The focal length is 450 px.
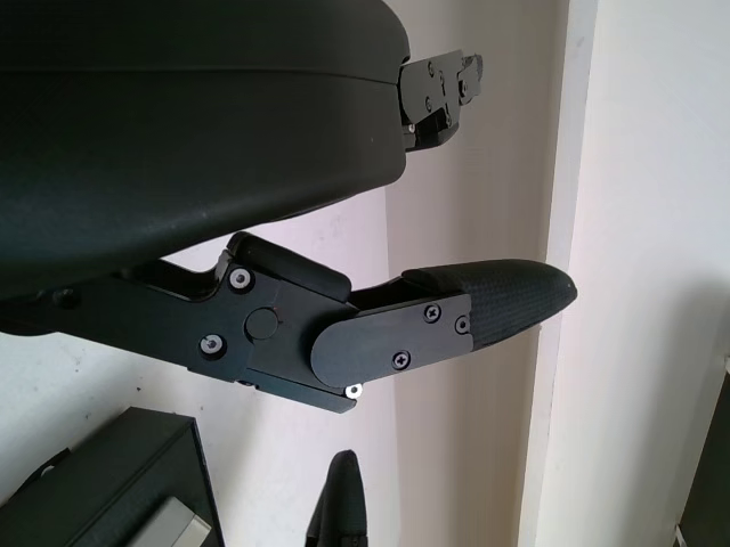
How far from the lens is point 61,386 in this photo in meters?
0.140

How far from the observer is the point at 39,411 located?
0.134 metres

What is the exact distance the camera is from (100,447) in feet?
0.467

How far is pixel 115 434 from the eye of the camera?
0.148 m

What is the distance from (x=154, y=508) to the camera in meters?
0.138

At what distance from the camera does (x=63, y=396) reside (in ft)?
0.462

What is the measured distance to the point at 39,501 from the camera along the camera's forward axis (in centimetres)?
12.4

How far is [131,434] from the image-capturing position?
147 millimetres

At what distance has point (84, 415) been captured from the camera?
5.84 inches
